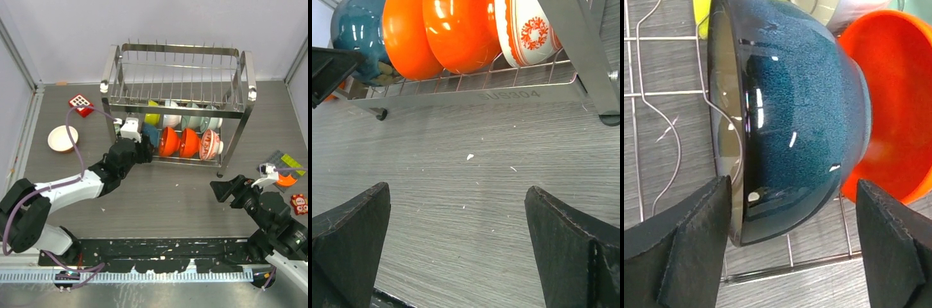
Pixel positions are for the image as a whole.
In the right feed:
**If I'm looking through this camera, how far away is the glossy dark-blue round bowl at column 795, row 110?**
4.8 in

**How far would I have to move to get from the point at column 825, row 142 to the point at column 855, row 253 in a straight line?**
6.3 in

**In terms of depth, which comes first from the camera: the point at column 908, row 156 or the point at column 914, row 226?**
The point at column 914, row 226

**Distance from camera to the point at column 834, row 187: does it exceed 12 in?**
No

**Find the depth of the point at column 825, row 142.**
5.1 in

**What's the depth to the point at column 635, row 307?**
2.6 in

